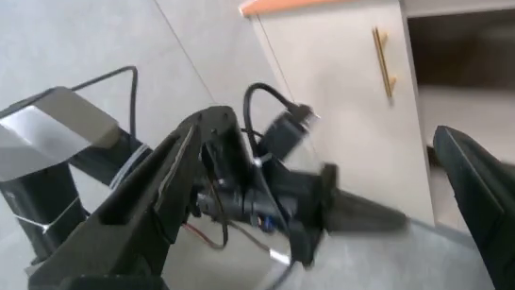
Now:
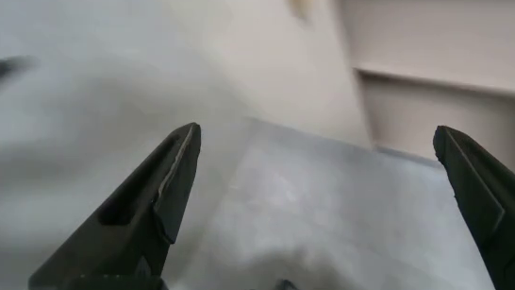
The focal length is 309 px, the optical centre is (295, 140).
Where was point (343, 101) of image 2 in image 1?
[415, 175]
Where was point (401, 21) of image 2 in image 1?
[470, 115]
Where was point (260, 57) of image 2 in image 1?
[350, 130]
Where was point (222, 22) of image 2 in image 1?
[327, 100]
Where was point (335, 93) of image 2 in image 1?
[408, 166]
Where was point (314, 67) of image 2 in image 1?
[394, 141]
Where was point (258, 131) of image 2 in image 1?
hidden
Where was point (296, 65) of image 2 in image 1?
[379, 139]
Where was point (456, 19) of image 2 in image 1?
out of view
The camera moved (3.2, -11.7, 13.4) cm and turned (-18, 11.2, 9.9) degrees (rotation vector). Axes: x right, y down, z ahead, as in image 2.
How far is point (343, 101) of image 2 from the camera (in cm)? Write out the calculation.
Same point in image 1: (415, 175)
Lens distortion: small
Without the rotation = (415, 175) rotated by (18, -11.2, -9.9) degrees = (347, 62)
Parallax in y = 62 − 101 = -39 px
Pixels from centre = 62 − 140 = -78 px
Depth = (focal length × move down − pixels from centre × move ahead) / parallax = (309 × (-11.7) − (-78) × 13.4) / (-39) = (-3615.3 − (-1045.2)) / (-39) = -2570.1 / (-39) = 65.9 cm
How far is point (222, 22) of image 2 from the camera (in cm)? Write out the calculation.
Same point in image 1: (327, 100)
Lens distortion: small
Without the rotation = (327, 100) rotated by (18, -11.2, -9.9) degrees = (249, -7)
Parallax in y = -7 − 22 = -29 px
Pixels from centre = -7 − 140 = -147 px
Depth = (focal length × move down − pixels from centre × move ahead) / parallax = (309 × (-11.7) − (-147) × 13.4) / (-29) = (-3615.3 − (-1969.8)) / (-29) = -1645.5 / (-29) = 56.7 cm
